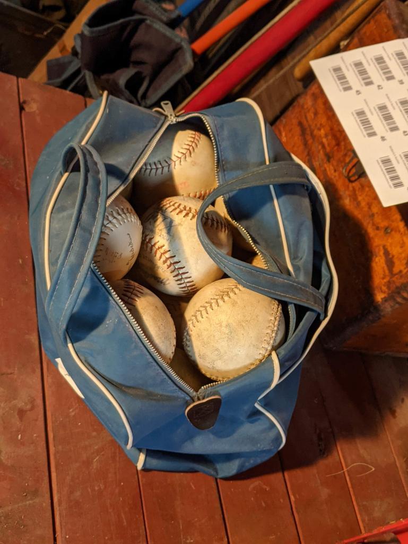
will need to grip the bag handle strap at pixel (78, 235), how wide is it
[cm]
2.8 cm
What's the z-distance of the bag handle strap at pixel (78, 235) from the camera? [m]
0.508 m
